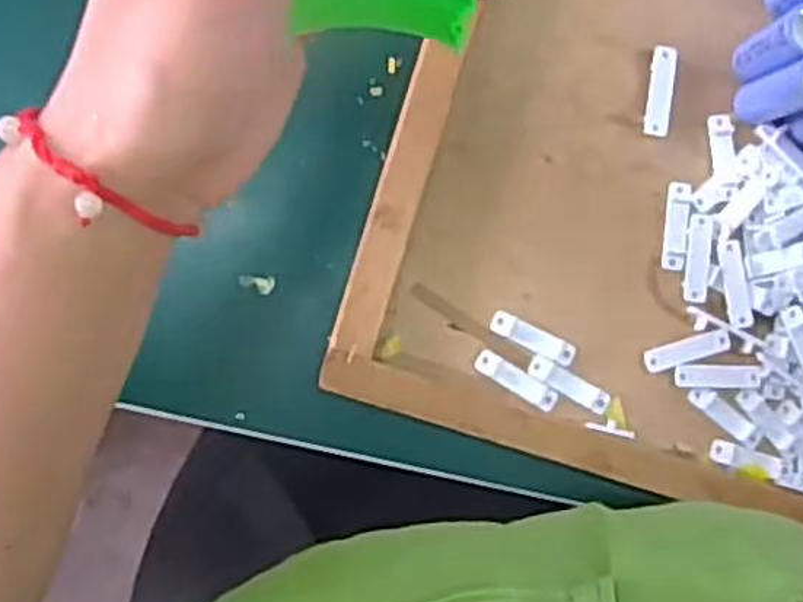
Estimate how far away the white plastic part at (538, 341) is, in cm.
39.7
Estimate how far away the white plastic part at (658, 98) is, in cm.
40.1
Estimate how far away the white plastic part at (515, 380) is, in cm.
39.6
